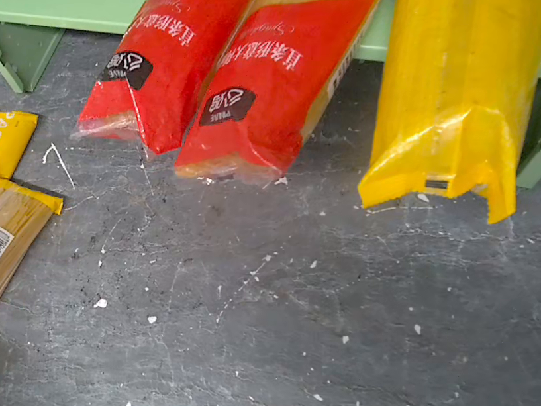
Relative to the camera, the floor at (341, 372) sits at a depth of 36.1 centimetres.
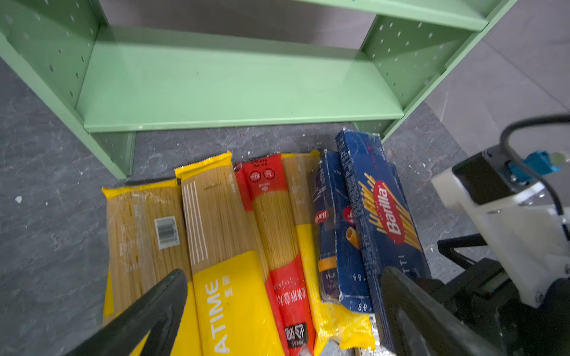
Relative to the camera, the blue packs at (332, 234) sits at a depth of 27.5 centimetres.
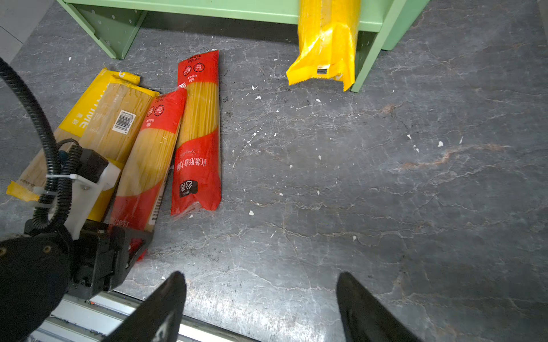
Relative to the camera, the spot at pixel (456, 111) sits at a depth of 32.6 centimetres.
